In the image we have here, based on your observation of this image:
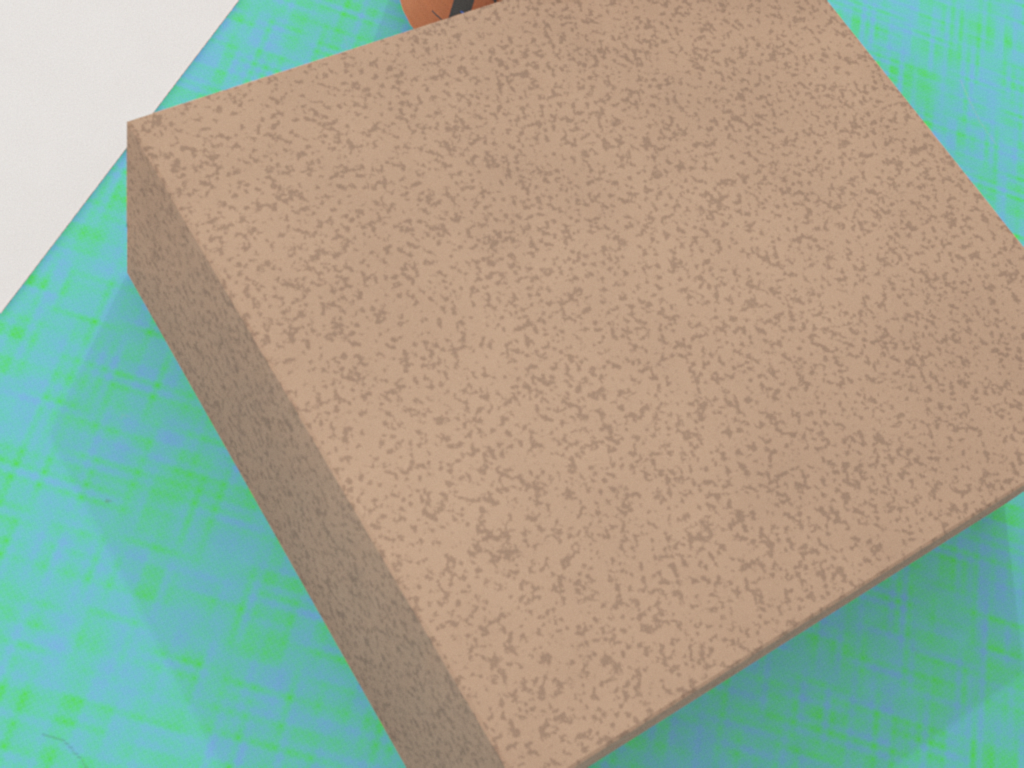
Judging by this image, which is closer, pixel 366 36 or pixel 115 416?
pixel 115 416

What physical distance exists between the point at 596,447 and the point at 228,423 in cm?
11.1

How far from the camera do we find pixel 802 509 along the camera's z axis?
1.156 ft

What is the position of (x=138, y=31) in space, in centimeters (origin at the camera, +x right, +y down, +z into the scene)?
(-12.6, -11.9, 46.4)

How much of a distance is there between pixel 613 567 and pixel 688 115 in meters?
0.145

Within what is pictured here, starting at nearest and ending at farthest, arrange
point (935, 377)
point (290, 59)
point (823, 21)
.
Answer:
point (935, 377) < point (823, 21) < point (290, 59)

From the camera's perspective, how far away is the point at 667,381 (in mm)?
360

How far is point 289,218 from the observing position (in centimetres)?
35.4

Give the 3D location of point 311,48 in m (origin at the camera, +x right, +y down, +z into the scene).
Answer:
(-0.070, -0.117, 0.479)

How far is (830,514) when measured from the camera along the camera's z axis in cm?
35.4

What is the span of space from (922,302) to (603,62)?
0.116 meters

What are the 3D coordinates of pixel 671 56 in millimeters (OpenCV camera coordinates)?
(48, -98, 412)

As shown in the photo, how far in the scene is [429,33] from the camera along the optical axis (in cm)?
39.4

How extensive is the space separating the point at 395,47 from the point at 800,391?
148 mm

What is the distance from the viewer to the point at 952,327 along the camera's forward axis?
15.41 inches

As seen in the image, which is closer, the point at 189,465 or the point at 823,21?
the point at 189,465

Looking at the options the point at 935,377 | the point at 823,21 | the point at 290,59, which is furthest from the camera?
the point at 290,59

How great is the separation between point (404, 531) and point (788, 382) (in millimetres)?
115

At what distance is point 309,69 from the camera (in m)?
0.377

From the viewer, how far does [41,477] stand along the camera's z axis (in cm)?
38.8

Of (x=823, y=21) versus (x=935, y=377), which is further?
(x=823, y=21)

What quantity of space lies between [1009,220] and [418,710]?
313 millimetres

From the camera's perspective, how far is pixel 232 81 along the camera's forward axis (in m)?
0.465
